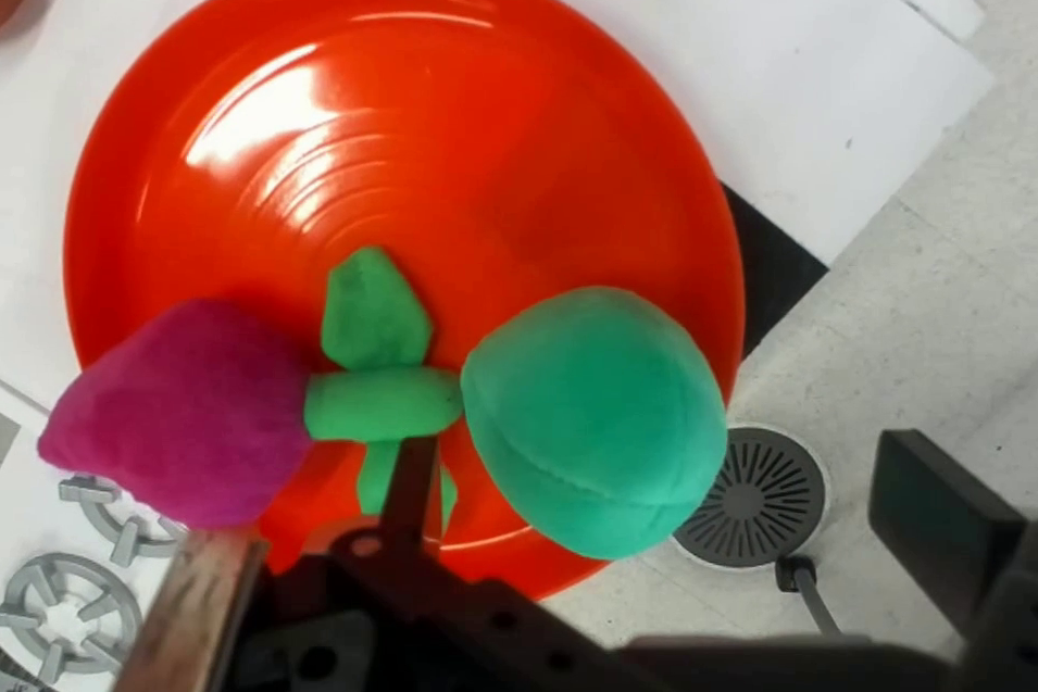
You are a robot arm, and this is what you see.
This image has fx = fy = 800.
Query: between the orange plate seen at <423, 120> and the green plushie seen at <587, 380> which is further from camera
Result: orange plate
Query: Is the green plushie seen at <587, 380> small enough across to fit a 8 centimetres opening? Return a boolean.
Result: True
